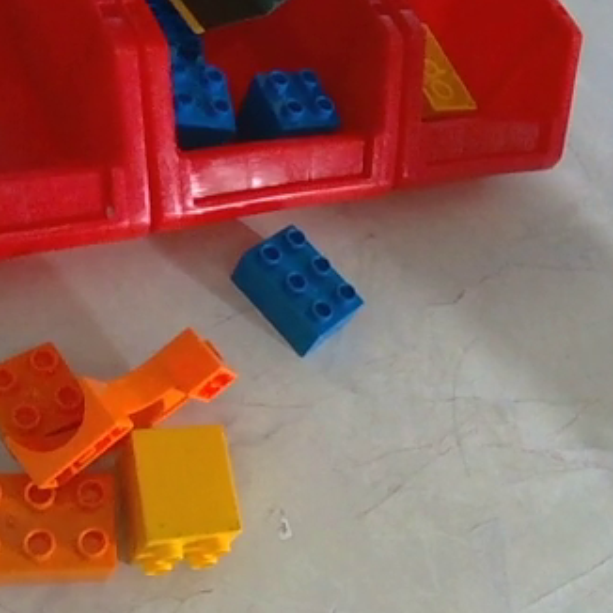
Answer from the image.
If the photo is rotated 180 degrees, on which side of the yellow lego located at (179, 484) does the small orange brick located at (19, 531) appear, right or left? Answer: right
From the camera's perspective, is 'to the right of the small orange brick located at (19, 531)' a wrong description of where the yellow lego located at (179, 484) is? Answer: no
